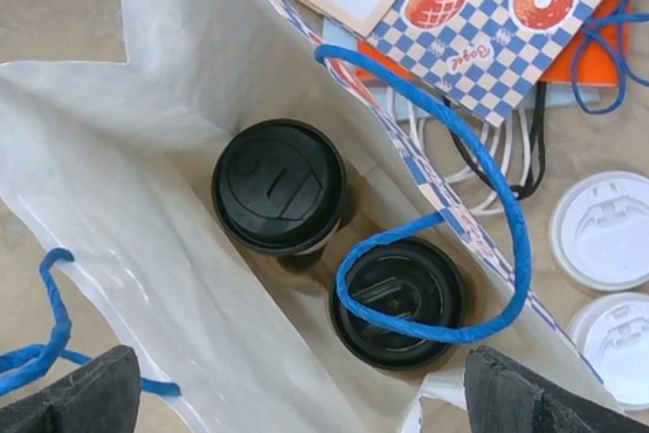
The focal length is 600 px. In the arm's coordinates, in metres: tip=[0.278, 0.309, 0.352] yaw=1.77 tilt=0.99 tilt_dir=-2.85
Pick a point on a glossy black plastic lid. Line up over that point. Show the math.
Glossy black plastic lid: pixel (404, 280)
Spot straight below the gripper: (359, 351)
Offset right in the image ~ 0.029 m
Offset up in the image ~ 0.045 m
Image right, in the arm's axes = (cos(yaw), sin(yaw)) = (cos(1.77), sin(1.77)) = (-0.198, 0.980)
Image up, in the arm's axes = (-sin(yaw), cos(yaw)) = (-0.980, -0.198)
Move = offset right * image right + offset up * image up = 0.029 * (-0.198, 0.980) + 0.045 * (-0.980, -0.198) = (-0.050, 0.020) m
Goal = tip + move = (0.278, 0.309) + (-0.050, 0.020) = (0.228, 0.329) m
Distance to move = sqrt((-0.050)**2 + 0.020**2) = 0.054 m
Already lined up (within 0.02 m)? 0.054 >= 0.02, so no
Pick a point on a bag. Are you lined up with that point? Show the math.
Bag: pixel (102, 134)
Spot straight below the gripper: (359, 351)
Offset right in the image ~ -0.146 m
Offset up in the image ~ 0.127 m
Image right, in the arm's axes = (cos(yaw), sin(yaw)) = (cos(1.77), sin(1.77)) = (-0.198, 0.980)
Image up, in the arm's axes = (-sin(yaw), cos(yaw)) = (-0.980, -0.198)
Move = offset right * image right + offset up * image up = -0.146 * (-0.198, 0.980) + 0.127 * (-0.980, -0.198) = (-0.096, -0.168) m
Goal = tip + move = (0.278, 0.309) + (-0.096, -0.168) = (0.182, 0.141) m
Distance to move = sqrt((-0.096)**2 + (-0.168)**2) = 0.193 m
Lined up (within 0.02 m)? 0.193 >= 0.02, so no
